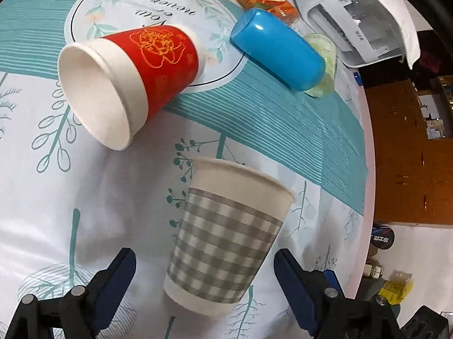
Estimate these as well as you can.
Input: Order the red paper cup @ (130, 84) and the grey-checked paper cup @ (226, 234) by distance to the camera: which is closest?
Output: The red paper cup.
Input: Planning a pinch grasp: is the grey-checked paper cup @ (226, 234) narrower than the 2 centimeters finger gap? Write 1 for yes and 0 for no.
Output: 0
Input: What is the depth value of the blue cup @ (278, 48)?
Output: About 14.7 centimeters.
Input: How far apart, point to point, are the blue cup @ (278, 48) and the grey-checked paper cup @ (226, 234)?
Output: About 18.8 centimeters.
